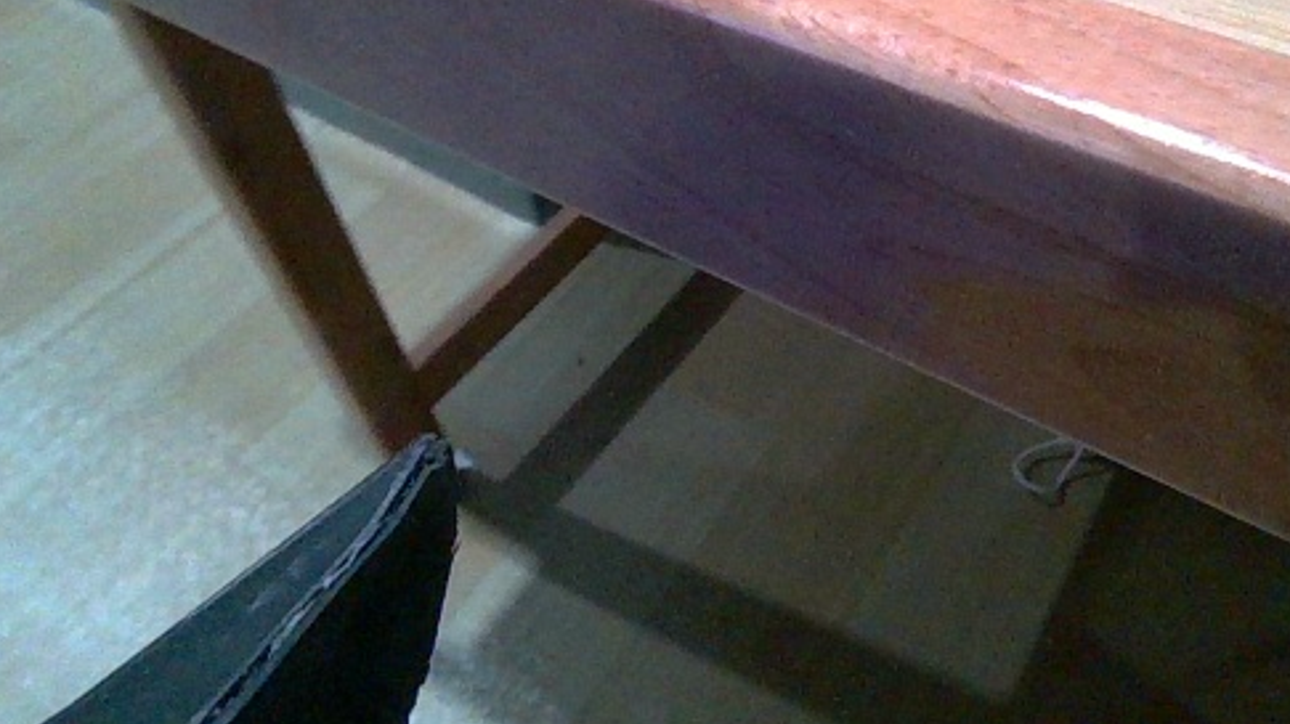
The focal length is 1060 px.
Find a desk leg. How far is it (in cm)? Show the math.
Pixel: (226, 102)
Endpoints: (247, 235), (323, 190)
Size in pixels = √((323 − 247)² + (235 − 190)²) = 88 px
Physical size ≈ 5.1 cm
Distance from the camera = focal length × physical size ÷ size in pixels = 1060 × 5.1 ÷ 88 = 61.4 cm
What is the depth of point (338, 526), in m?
0.083
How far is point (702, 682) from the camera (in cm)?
76.1
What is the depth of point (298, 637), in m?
0.072
